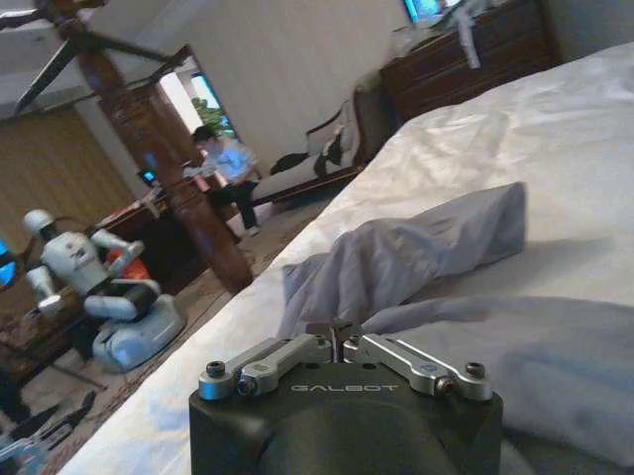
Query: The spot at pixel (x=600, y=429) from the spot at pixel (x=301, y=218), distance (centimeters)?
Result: 349.0 centimeters.
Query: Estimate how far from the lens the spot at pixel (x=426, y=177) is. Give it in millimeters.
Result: 950 millimeters.
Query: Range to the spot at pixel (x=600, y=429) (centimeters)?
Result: 22.6 centimeters.
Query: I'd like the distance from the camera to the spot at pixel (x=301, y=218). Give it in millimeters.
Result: 3691 millimeters.
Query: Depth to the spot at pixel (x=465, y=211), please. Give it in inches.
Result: 19.7 inches.
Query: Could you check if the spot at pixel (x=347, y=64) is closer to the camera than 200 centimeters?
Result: Nope.
